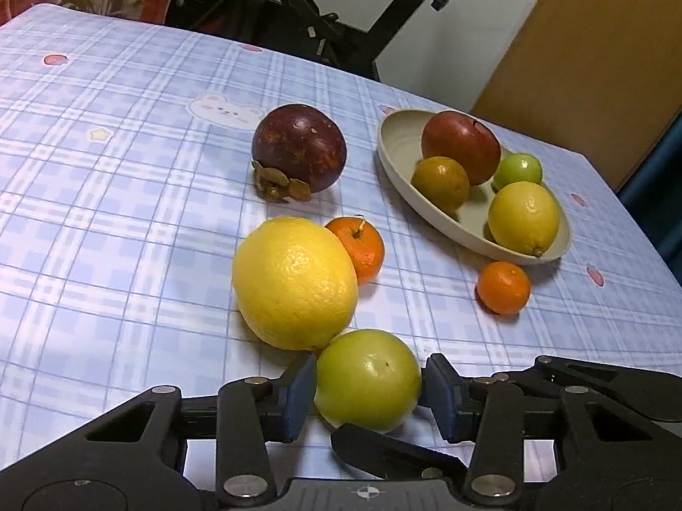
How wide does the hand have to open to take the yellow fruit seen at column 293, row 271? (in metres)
The real-world width of the yellow fruit seen at column 293, row 271 is close to 0.053 metres.
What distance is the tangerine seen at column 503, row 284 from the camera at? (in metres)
From the lens, the tangerine seen at column 503, row 284 is about 0.260 metres away.
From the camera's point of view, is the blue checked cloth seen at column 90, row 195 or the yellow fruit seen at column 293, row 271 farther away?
Of the yellow fruit seen at column 293, row 271 and the blue checked cloth seen at column 90, row 195, the one sitting further away is the blue checked cloth.
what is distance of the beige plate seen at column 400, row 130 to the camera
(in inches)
From where the picture was taken, the beige plate seen at column 400, row 130 is about 14.5 inches away.
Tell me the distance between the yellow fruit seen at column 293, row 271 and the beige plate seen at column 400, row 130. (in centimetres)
Measured in 3D, the distance from the yellow fruit seen at column 293, row 271 to the beige plate seen at column 400, row 130 is 24.5 centimetres.
